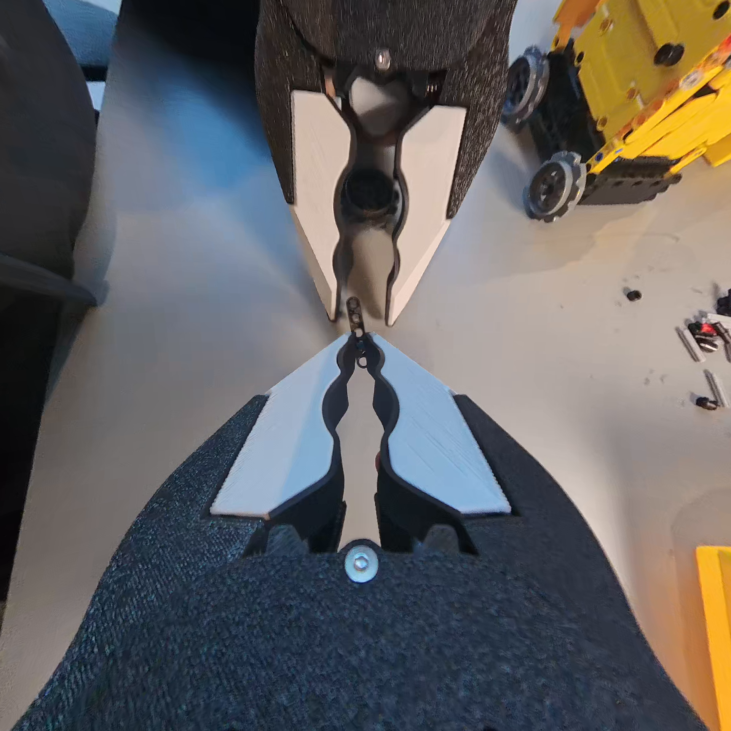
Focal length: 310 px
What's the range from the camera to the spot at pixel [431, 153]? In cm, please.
12.8
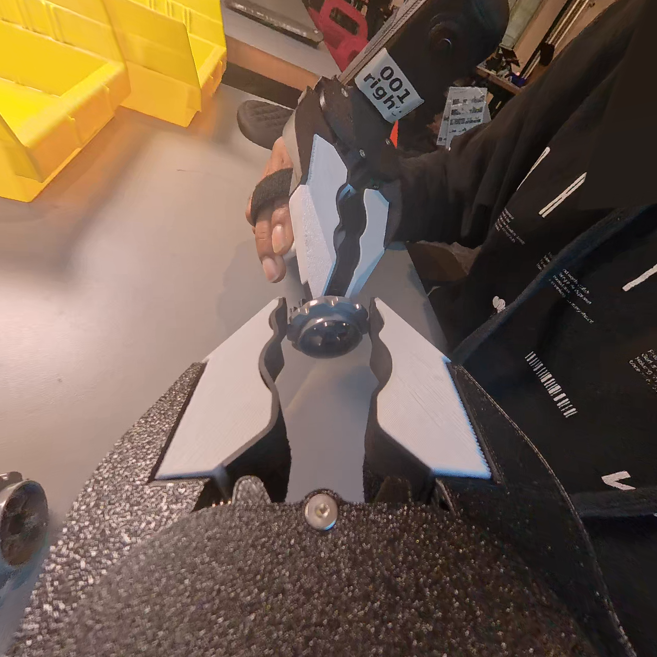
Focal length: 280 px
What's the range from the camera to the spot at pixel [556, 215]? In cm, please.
21.3
